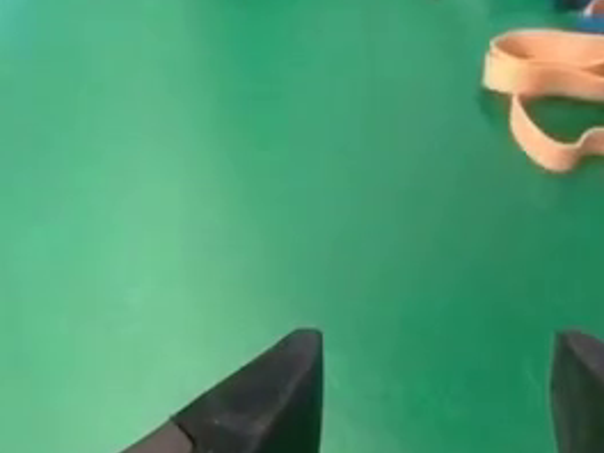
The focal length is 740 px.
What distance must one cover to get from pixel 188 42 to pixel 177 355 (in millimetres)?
212

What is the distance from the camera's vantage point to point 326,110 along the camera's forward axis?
374 mm

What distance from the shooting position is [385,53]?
41.5cm

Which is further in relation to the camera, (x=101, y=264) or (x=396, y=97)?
(x=396, y=97)

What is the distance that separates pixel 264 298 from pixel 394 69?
174mm

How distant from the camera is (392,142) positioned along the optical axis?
35.7 centimetres

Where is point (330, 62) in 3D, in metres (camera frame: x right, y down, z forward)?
(0.016, -0.089, 0.406)

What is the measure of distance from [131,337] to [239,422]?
0.21 meters

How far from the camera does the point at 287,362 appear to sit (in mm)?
91

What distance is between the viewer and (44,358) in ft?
0.87

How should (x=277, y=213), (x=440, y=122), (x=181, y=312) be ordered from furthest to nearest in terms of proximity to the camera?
(x=440, y=122)
(x=277, y=213)
(x=181, y=312)

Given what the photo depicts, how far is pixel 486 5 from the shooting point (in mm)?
459

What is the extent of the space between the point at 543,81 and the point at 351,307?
167 mm

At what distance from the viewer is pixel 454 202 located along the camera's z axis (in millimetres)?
327

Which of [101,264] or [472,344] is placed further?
[101,264]

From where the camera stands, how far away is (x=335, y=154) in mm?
350

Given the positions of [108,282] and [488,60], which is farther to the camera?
[488,60]

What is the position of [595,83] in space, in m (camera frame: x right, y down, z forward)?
(0.147, -0.071, 0.358)

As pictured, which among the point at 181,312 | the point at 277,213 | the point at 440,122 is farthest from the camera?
the point at 440,122

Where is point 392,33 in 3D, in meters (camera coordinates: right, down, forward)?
(0.053, -0.112, 0.430)

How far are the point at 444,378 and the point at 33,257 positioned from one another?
0.17m

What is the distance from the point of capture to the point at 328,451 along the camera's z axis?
239 millimetres

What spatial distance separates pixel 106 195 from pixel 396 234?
125mm
